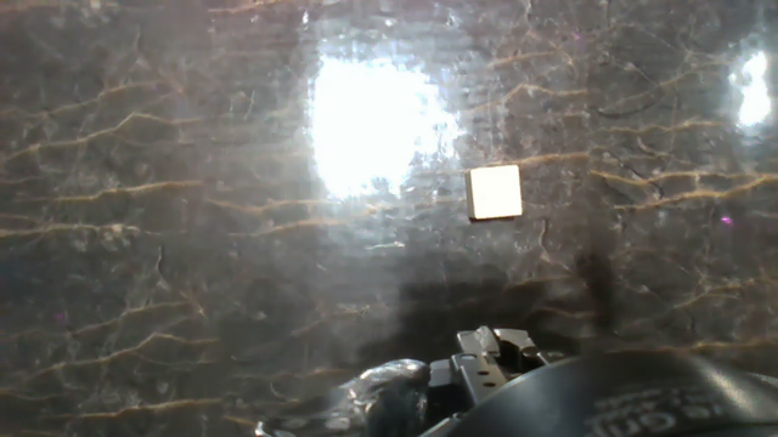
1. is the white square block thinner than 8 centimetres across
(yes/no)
Yes
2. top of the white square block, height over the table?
2.9 centimetres
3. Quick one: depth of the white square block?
34.0 centimetres
